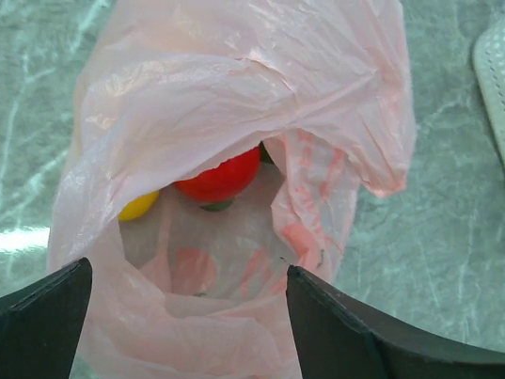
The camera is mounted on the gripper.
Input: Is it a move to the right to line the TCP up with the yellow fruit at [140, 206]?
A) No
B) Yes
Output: A)
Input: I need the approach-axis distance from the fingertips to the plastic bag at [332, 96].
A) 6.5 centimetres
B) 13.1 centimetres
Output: B)
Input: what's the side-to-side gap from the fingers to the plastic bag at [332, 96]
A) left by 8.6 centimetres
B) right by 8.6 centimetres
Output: B)
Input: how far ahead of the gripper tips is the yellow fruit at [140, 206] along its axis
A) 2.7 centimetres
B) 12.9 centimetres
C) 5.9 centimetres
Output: B)
